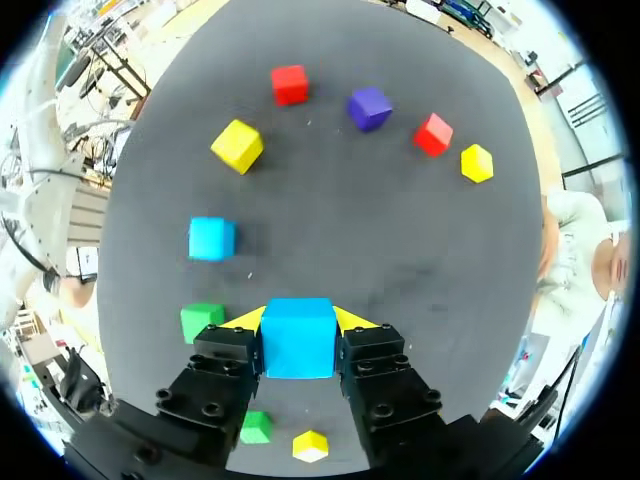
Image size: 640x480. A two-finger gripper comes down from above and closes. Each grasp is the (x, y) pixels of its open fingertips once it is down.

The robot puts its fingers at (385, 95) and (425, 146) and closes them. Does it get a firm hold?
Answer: No

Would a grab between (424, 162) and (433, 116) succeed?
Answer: Yes

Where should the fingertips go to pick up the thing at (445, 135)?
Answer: [[411, 122], [447, 152]]

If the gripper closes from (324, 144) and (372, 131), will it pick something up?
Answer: No

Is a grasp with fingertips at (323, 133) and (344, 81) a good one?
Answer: No

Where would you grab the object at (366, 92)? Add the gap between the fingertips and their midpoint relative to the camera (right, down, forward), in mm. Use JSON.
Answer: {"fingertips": [[349, 91], [392, 136]], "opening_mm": 68, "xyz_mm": [65, -123, 183]}

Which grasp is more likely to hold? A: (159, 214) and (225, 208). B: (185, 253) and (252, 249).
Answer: B

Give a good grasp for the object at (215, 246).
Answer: [[181, 242], [257, 239]]

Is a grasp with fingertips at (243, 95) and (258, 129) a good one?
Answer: No

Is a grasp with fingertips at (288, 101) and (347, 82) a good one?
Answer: No

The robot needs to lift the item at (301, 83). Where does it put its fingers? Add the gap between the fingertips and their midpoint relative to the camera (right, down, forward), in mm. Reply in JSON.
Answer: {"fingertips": [[264, 95], [314, 86]], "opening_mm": 54, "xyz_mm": [-17, -148, 183]}

